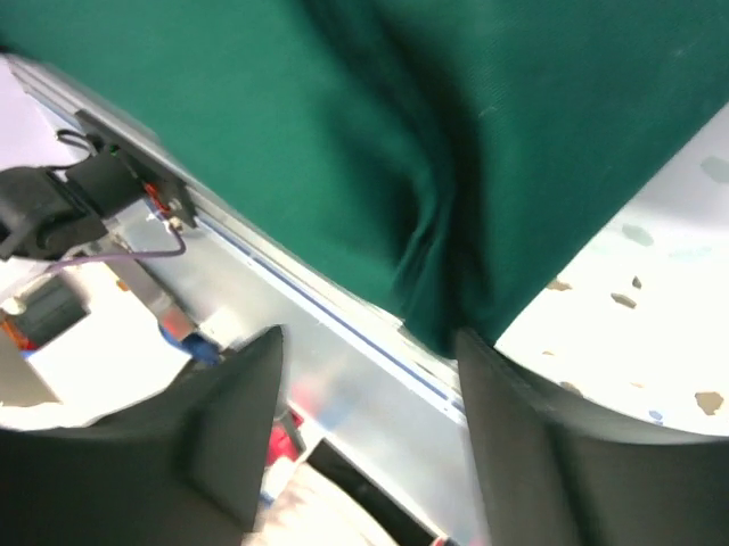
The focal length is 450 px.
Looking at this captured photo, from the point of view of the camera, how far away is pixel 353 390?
0.524 m

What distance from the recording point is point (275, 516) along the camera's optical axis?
1.079 metres

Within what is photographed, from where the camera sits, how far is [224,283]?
0.594m

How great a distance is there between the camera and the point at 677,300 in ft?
0.551

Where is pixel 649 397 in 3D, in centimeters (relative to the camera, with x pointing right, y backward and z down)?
(13.2, -21.2, 5.6)

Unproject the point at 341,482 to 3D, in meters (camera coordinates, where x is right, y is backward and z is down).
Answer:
(-0.078, -1.081, 0.492)

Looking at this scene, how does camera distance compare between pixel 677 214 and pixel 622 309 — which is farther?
pixel 622 309

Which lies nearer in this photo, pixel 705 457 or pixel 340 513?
pixel 705 457

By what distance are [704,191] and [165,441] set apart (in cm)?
15.9

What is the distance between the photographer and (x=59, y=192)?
16.87 inches

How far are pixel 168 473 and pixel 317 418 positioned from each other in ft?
2.500

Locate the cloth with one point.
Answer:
(376,137)

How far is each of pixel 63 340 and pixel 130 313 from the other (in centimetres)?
41.1

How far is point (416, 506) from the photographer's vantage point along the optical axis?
0.738m

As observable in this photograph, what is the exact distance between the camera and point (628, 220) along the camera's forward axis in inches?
6.29

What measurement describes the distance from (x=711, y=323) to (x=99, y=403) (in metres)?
2.763

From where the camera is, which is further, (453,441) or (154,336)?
(154,336)

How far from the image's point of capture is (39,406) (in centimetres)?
93.1
